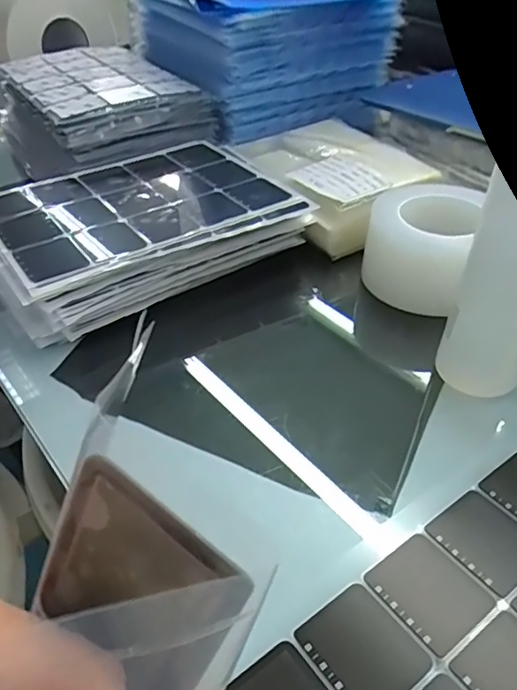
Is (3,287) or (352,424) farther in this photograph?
(352,424)

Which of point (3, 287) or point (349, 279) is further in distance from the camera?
point (349, 279)

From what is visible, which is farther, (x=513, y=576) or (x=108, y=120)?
(x=108, y=120)

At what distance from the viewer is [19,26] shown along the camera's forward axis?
31.99 inches

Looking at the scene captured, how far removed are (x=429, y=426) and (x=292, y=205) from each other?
244 millimetres

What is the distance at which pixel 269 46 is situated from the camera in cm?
62.9

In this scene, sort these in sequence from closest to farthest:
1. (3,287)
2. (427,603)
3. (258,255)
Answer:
1. (427,603)
2. (3,287)
3. (258,255)

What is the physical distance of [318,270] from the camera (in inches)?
23.35

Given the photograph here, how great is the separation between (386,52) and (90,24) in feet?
1.612

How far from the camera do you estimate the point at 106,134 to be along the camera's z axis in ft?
1.992

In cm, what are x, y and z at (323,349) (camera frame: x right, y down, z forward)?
(7.2, 0.6, 60.6)

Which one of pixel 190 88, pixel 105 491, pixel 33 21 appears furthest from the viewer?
pixel 33 21

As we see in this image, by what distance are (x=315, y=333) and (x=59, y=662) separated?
50.2 centimetres

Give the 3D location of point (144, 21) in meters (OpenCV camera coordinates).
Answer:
(-0.164, -0.461, 0.801)

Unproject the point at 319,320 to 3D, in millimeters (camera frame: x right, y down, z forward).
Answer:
(66, -26, 601)

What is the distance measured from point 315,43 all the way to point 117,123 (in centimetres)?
25.3

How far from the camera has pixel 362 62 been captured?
719mm

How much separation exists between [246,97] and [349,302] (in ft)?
0.900

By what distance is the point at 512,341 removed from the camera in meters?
0.398

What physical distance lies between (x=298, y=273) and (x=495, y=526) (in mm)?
331

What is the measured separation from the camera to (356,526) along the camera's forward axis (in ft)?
1.088

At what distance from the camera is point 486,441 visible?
0.385m

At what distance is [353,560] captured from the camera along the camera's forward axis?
0.314 meters
